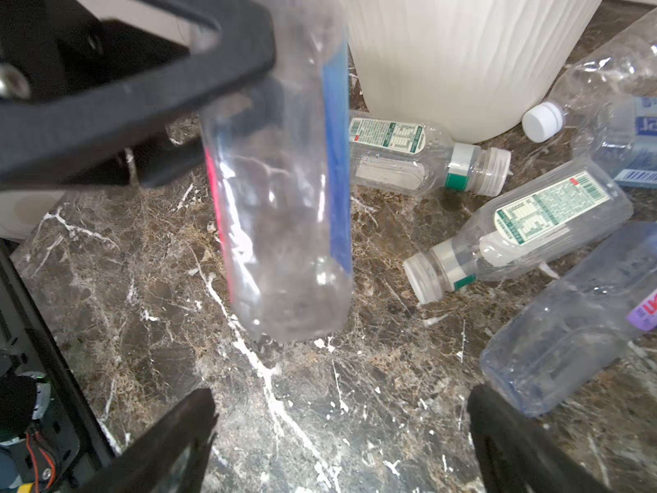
<question>Would you say the surface at (194,95) is behind the surface at (34,322), depth-wise, from the camera's view? (Y/N)</question>
<answer>N.</answer>
<question>What's the camera depth reading for the surface at (400,181), in centimetres? Tell me briefly.</question>
<answer>About 26.7 centimeters.</answer>
<question>How far away does the surface at (475,413) sit from the point where this was shot, in centimetres? Tell me briefly.</question>
<answer>Somewhere near 8.9 centimeters.</answer>
<question>the surface at (506,214) vs the surface at (501,315), which is further away
Tell me briefly.</question>
<answer>That's the surface at (501,315).</answer>
<question>Depth of the surface at (131,337) from the viewer, in centimetres? Tell me briefly.</question>
<answer>34.4 centimeters.</answer>
<question>Estimate the distance that separates the surface at (506,214) and the surface at (131,337). (in centimetres) Tell me briefly.</question>
<answer>Roughly 41.7 centimeters.</answer>
<question>The surface at (34,322) and the surface at (501,315): distance, in centimetres? Tell me briefly.</question>
<answer>Around 58.0 centimeters, point to point.</answer>
